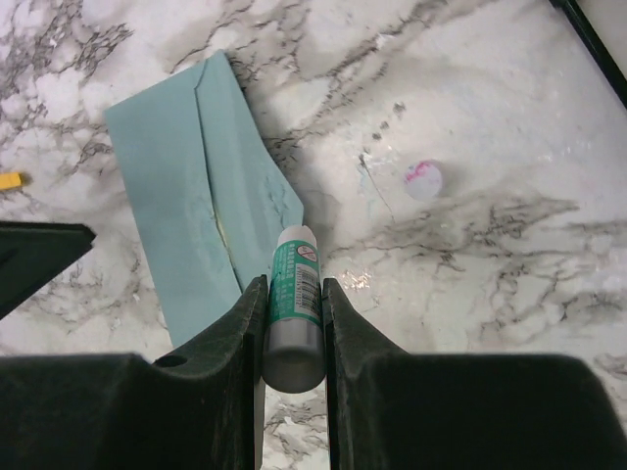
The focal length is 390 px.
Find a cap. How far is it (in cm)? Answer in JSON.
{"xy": [423, 180], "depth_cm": 19.4}
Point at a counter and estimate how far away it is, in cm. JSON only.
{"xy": [509, 117], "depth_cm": 19.0}
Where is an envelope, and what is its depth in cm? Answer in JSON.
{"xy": [167, 196], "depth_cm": 29.3}
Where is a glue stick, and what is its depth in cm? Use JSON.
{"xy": [294, 294], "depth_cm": 12.7}
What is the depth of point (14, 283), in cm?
21.2
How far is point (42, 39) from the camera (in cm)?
32.1
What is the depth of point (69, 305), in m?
0.38
